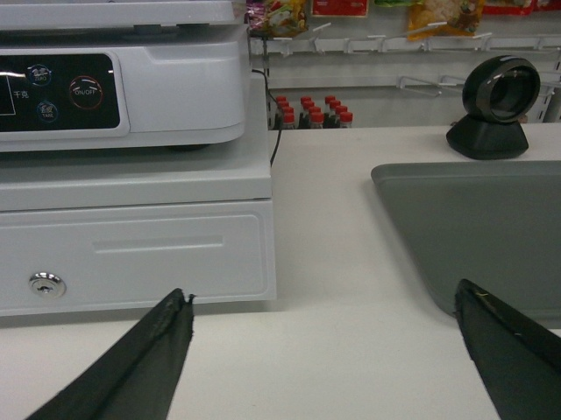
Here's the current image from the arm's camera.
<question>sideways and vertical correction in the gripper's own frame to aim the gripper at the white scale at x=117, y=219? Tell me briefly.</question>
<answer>Go 4.3 in to the left and 1.5 in down.</answer>
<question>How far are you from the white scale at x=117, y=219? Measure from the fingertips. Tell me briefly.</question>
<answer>6.2 in, roughly.</answer>
